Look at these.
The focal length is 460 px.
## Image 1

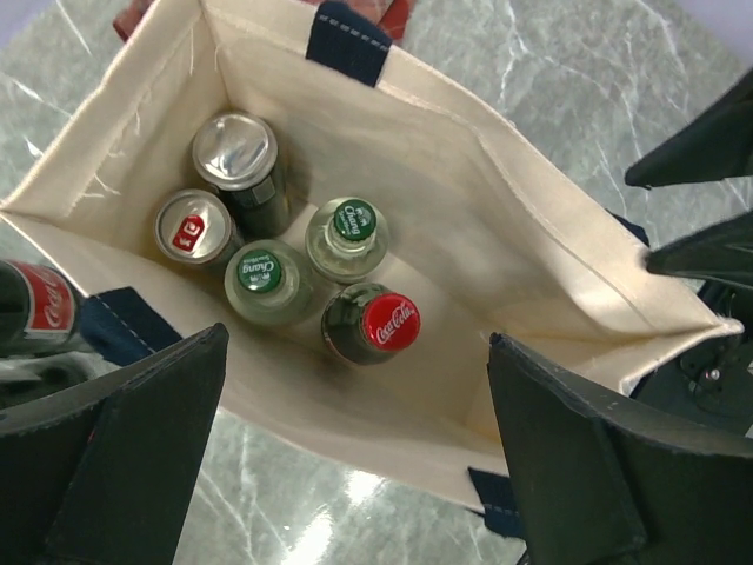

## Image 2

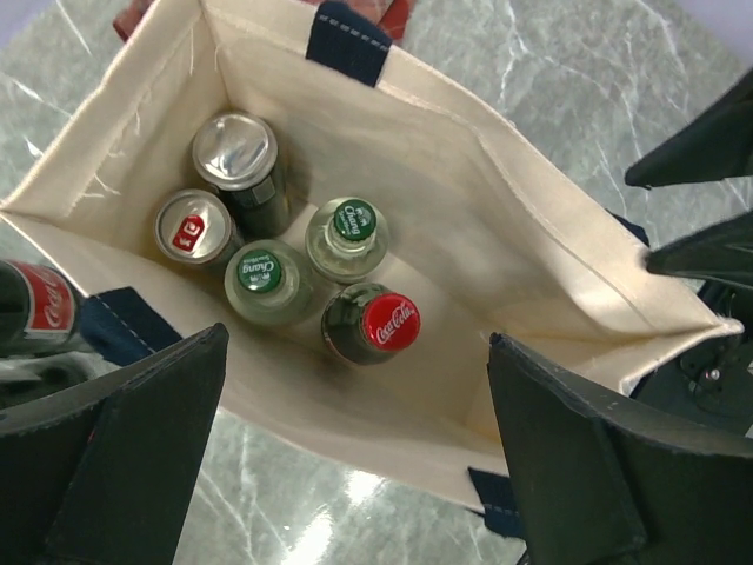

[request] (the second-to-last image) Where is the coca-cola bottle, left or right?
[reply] Left.
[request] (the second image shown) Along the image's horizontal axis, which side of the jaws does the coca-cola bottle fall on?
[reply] Left.
